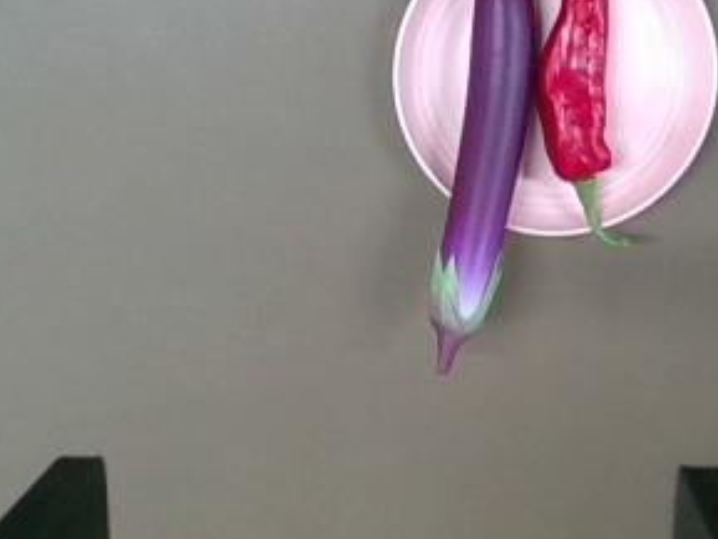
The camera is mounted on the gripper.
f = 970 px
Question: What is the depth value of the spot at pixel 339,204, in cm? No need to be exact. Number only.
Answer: 63

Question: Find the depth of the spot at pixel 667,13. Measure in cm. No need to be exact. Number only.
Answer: 56

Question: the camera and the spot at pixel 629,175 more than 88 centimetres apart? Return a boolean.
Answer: false

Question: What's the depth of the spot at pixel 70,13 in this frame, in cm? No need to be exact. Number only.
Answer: 62

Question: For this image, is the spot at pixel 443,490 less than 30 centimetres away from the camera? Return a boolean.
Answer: false

